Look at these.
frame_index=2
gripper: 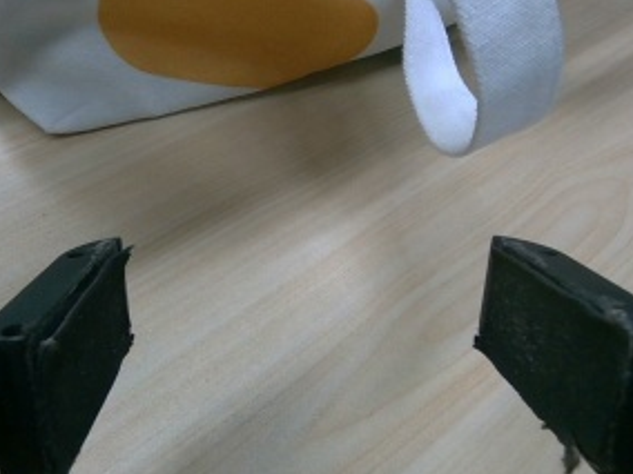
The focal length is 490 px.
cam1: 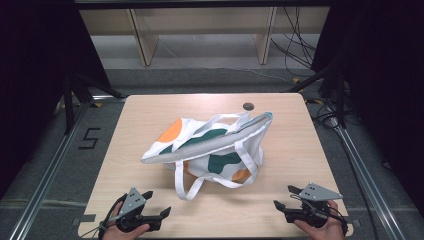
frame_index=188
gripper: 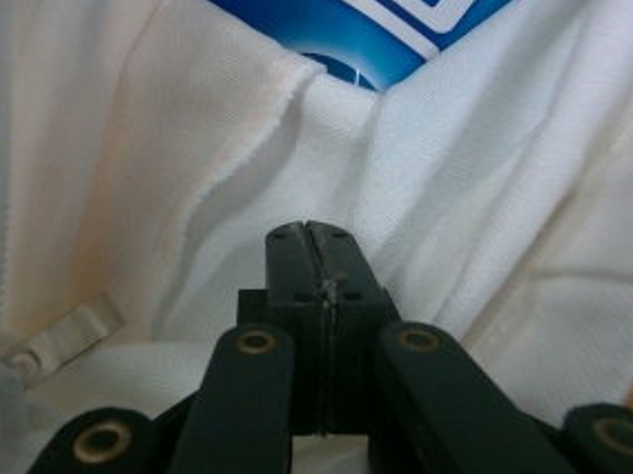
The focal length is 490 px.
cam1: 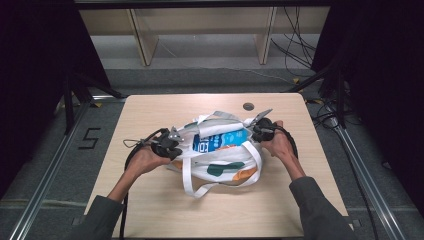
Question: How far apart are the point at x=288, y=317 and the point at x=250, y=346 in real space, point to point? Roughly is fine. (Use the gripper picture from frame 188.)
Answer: I'd say 0.01m.

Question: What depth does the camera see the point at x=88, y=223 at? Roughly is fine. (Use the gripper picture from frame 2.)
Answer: 0.17m from the camera.

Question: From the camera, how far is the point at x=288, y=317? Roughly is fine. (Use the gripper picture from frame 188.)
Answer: 0.08m, roughly.

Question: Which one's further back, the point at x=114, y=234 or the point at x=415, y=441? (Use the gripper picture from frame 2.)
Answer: My answer is the point at x=114, y=234.

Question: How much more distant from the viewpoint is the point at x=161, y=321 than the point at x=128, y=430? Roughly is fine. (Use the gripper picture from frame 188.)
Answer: Just about 0.09m.

